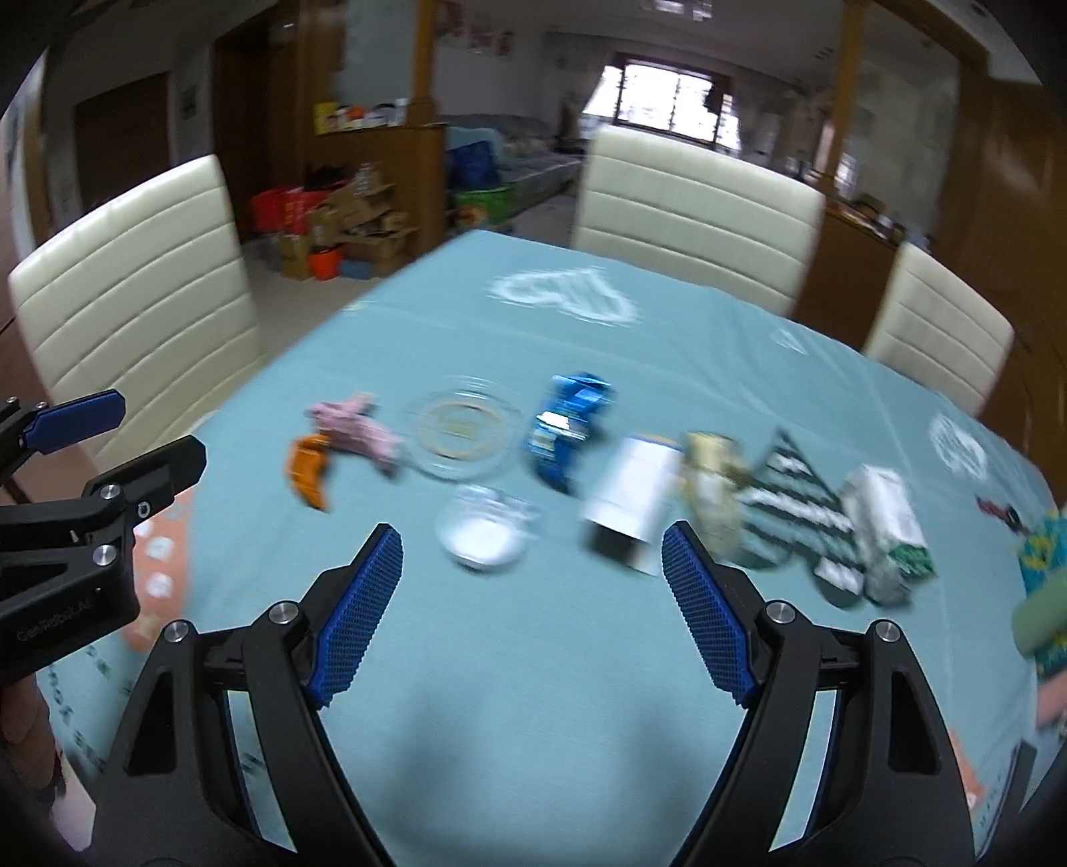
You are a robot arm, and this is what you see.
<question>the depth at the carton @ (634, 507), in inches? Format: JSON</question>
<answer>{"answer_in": 9}</answer>
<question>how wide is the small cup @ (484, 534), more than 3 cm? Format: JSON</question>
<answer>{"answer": true}</answer>
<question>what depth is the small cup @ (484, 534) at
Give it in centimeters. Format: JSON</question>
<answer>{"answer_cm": 22}</answer>
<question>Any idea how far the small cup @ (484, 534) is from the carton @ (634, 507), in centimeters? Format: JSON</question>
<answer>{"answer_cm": 8}</answer>
